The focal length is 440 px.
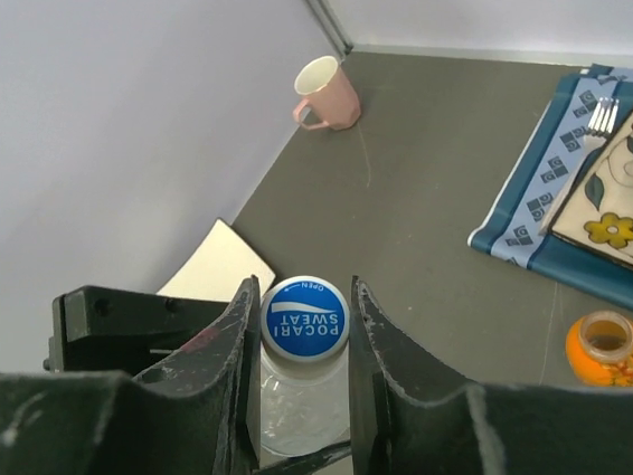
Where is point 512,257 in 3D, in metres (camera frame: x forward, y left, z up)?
(0.510, -0.231, -0.024)

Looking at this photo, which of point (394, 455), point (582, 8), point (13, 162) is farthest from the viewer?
point (13, 162)

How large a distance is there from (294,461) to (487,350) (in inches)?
14.22

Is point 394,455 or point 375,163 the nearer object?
point 394,455

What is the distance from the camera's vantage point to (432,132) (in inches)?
26.98

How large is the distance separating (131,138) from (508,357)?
2.088ft

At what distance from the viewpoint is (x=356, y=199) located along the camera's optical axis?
0.702 metres

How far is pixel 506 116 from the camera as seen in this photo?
0.626 m

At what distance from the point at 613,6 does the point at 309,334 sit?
0.646m

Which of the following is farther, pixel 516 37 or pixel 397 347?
pixel 516 37

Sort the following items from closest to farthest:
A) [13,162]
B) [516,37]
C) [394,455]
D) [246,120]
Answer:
[394,455]
[13,162]
[516,37]
[246,120]

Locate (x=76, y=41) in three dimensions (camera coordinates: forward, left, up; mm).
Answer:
(620, 343, 280)

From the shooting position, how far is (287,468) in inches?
7.60

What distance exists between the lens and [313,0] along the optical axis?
84.5 cm

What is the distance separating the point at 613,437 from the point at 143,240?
0.824 m

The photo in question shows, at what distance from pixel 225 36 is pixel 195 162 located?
0.752 ft

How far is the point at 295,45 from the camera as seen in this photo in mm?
868

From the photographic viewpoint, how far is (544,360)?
0.459 meters

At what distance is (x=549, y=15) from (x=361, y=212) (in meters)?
0.386

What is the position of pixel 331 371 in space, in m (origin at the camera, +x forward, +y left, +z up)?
(0.148, -0.005, -0.045)

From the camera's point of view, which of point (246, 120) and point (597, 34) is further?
point (246, 120)

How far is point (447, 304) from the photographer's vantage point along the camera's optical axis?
54.3 cm

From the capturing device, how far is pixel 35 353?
72.2 cm
